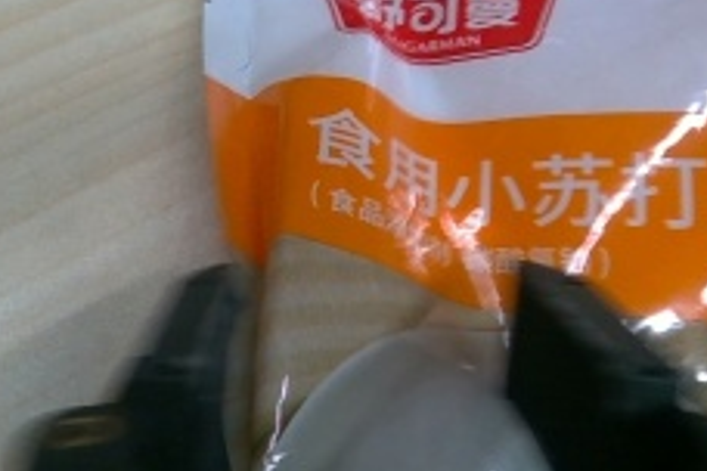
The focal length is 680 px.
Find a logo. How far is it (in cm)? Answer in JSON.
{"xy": [444, 17], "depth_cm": 10.6}
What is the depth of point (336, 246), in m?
0.09
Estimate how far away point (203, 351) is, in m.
0.07
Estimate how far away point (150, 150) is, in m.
0.13
